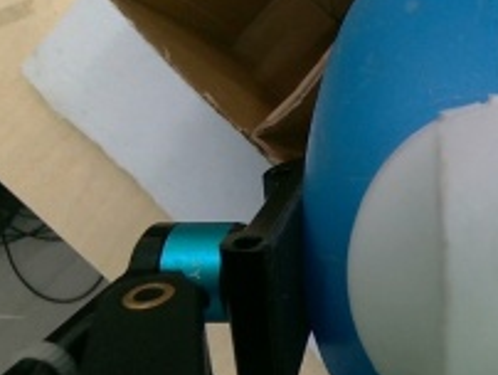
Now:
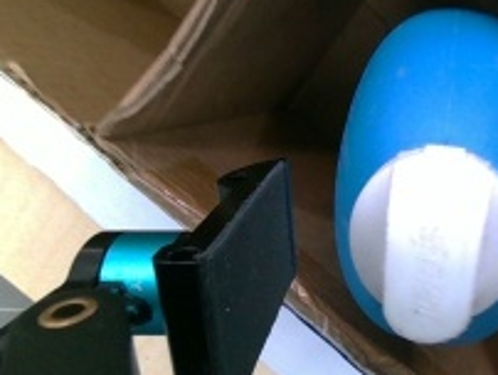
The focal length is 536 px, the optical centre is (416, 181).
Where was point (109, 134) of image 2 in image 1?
[260, 134]
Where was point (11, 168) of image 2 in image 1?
[98, 169]
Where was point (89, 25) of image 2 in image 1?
[216, 71]
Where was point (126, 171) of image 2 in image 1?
[268, 155]
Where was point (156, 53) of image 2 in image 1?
[247, 90]
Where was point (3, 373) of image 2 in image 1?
on the gripper
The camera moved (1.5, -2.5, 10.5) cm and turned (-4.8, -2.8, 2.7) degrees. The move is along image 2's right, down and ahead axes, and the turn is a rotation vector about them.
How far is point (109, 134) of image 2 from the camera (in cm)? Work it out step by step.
Same point in image 1: (260, 134)
Lens distortion: small
Without the rotation = (260, 134) rotated by (4.8, 2.8, -2.7) degrees = (284, 96)
Shift in x = 284 - 109 = 175 px
Pixels from centre = 284 - 416 = -132 px
Depth = (focal length * move right - pixels from centre * move ahead) / shift = (536 * 1.5 - (-132) * 10.5) / 175 = (804 - (-1386)) / 175 = 2190 / 175 = 12.5 cm
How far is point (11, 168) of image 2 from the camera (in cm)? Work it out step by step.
Same point in image 1: (98, 169)
Lens distortion: too large to triangulate
Estimated depth: about 31.6 cm
